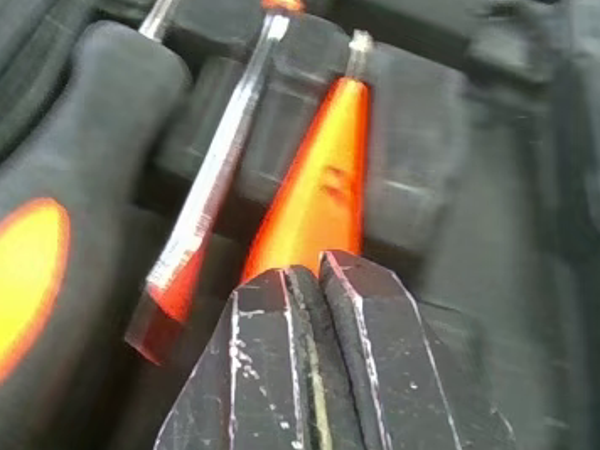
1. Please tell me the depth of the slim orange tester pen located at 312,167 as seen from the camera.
126 millimetres
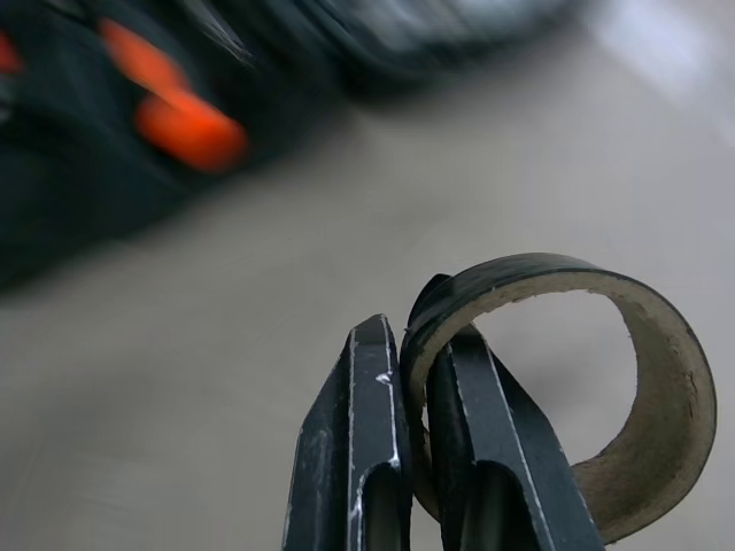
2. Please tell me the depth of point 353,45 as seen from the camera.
157 millimetres
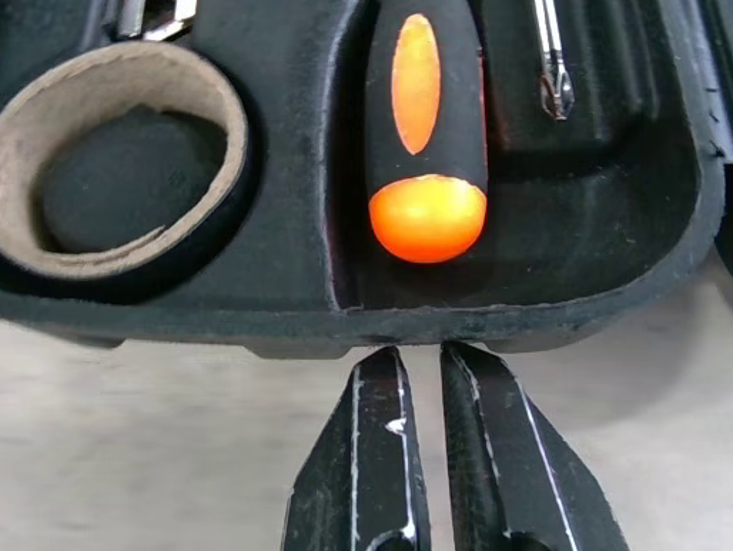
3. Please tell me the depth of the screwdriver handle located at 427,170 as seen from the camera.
116 millimetres
